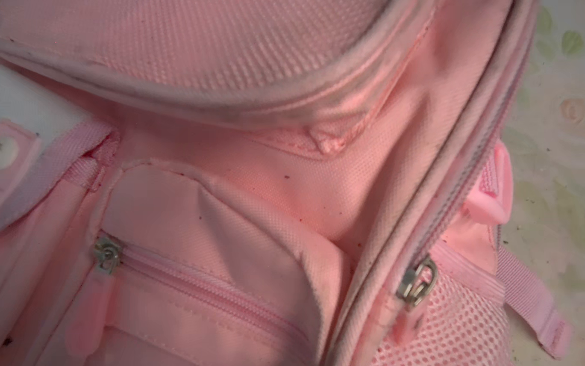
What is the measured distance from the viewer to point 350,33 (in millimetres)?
83

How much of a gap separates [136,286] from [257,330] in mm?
56

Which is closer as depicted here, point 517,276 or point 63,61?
point 63,61

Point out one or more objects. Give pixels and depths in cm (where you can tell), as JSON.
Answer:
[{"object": "mesh side pocket", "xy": [439, 350]}, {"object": "metal zipper slider", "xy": [417, 282], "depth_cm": 7.5}]

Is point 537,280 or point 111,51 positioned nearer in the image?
point 111,51

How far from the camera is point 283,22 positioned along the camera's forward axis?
0.089 metres

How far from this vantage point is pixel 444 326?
0.309ft

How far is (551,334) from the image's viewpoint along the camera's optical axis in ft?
0.537

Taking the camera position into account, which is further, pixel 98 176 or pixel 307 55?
pixel 98 176

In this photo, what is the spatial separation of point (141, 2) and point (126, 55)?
0.075ft

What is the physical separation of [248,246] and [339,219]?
35mm

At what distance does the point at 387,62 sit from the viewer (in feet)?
0.272

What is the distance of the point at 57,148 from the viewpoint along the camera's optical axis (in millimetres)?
146

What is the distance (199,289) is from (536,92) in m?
0.315

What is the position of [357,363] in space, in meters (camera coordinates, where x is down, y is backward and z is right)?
(0.046, -0.071, 0.018)

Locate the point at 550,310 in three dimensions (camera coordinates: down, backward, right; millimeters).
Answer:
(82, -168, 179)

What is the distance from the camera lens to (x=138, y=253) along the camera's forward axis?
0.418 feet

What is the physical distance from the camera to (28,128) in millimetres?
147
